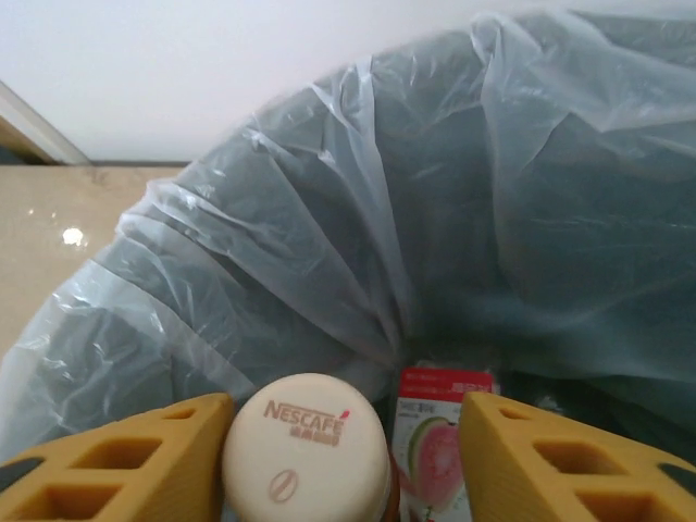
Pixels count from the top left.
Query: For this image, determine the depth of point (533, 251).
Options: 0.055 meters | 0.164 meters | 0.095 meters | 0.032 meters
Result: 0.164 meters
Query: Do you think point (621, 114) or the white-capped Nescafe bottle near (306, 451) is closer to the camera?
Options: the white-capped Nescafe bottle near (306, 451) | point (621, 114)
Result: the white-capped Nescafe bottle near (306, 451)
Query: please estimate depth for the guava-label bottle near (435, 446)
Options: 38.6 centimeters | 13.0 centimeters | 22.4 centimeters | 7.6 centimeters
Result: 22.4 centimeters
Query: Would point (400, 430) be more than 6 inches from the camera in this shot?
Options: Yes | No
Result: Yes
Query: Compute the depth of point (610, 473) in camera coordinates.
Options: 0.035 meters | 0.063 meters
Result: 0.063 meters
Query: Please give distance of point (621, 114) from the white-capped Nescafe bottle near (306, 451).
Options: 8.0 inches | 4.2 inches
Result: 4.2 inches
